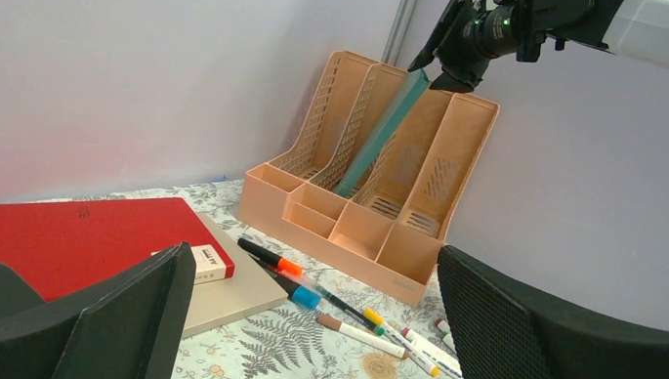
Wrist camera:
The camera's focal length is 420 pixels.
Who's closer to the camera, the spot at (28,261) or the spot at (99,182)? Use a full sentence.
Comparing the spot at (28,261) with the spot at (99,182), the nearer to the camera is the spot at (28,261).

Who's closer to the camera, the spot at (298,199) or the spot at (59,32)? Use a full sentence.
Comparing the spot at (298,199) with the spot at (59,32), the nearer to the camera is the spot at (59,32).

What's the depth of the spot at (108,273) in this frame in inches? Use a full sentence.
From the viewpoint of this photo, the spot at (108,273) is 18.8 inches away.

